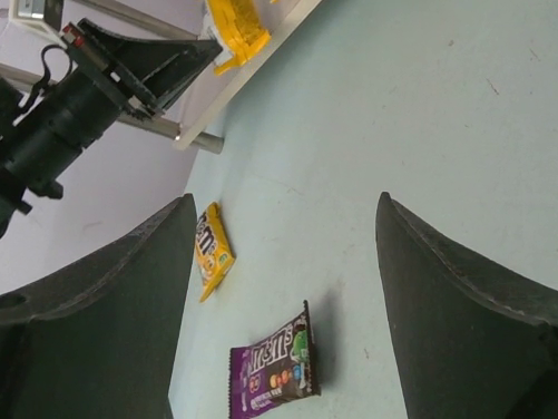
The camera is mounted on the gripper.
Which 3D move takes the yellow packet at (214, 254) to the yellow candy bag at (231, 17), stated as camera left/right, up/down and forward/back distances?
33 mm right, 243 mm up, 112 mm back
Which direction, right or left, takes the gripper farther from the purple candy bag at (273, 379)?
Right
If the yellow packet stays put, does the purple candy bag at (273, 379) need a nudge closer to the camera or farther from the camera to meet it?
Farther
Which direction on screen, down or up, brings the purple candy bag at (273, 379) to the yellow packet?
Up
